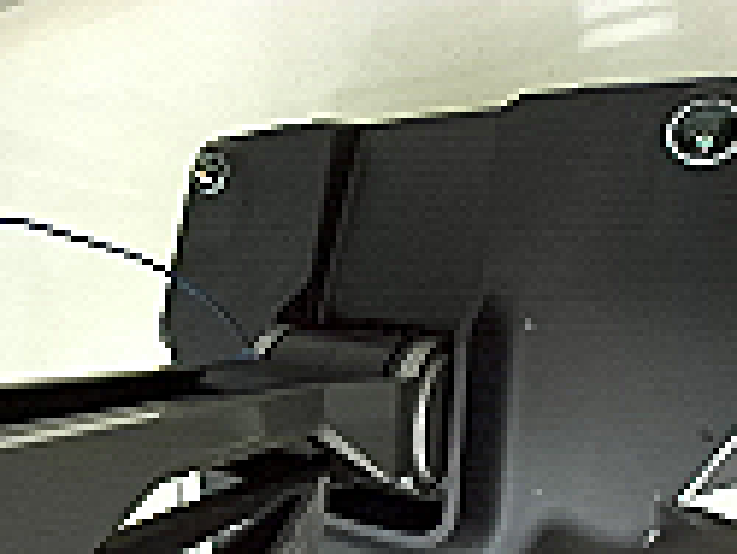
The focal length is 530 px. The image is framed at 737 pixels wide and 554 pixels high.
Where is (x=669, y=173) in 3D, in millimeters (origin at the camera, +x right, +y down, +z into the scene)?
(238, -82, 407)

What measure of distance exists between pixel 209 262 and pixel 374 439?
0.375 metres

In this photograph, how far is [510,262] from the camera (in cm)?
45.3

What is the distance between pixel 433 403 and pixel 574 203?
204 mm

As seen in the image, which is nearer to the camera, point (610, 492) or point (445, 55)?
point (610, 492)

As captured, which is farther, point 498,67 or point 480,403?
point 498,67

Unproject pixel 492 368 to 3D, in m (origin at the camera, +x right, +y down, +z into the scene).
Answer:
(0.105, 0.077, 0.443)

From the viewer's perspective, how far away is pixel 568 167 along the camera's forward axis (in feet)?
1.456

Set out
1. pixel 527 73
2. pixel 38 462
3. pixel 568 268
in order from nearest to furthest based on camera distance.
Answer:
pixel 38 462 < pixel 568 268 < pixel 527 73

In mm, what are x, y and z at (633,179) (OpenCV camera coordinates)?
(215, -79, 419)

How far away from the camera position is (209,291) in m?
0.652

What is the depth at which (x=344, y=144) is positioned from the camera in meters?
0.611

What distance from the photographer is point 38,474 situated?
19.5cm

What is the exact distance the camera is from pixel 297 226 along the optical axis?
598 mm

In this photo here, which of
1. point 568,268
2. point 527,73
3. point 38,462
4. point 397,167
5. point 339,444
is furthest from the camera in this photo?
point 527,73

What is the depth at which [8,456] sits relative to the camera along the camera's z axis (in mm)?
191

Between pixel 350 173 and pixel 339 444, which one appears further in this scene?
pixel 350 173

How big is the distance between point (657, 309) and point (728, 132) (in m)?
0.144

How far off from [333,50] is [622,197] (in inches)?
26.31

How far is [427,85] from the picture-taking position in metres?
0.837

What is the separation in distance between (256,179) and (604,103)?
0.394 meters

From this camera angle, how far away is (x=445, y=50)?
826 millimetres

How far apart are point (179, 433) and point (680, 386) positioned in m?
0.347
